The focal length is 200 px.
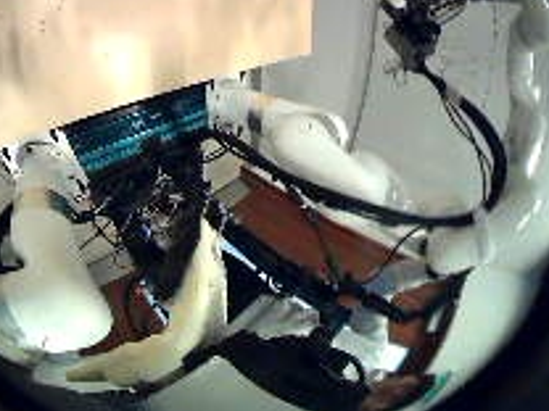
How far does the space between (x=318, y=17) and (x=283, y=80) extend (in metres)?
0.496

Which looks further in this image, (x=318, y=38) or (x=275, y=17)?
(x=318, y=38)

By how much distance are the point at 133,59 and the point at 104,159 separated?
9.08 inches

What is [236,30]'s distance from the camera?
311mm

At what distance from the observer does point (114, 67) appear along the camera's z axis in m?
0.195

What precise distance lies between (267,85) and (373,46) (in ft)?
2.637

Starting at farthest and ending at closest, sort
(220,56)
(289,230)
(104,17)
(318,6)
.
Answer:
(289,230) → (318,6) → (220,56) → (104,17)

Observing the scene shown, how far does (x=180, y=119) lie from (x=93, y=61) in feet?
0.819

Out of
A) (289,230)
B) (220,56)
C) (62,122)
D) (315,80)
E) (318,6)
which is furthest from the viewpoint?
(289,230)

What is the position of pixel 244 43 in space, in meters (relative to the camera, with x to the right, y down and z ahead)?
(-0.062, -0.364, 0.352)

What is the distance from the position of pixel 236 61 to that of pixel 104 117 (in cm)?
32.1

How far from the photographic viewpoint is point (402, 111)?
0.907 m

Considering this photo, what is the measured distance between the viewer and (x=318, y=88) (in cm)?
108.6

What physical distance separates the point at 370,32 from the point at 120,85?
3.638 feet

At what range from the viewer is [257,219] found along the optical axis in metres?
1.792

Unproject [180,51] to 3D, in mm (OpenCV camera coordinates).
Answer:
(-171, -264, 258)

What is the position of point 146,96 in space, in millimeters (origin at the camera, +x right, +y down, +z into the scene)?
(-229, -173, 271)

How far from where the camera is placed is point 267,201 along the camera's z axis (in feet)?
6.262

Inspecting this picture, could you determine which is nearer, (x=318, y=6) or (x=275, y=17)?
(x=275, y=17)

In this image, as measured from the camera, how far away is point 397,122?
0.962 m

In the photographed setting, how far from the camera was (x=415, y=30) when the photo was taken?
0.615 ft

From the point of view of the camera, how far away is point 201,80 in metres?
0.368

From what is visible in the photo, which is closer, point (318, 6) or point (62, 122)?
point (62, 122)
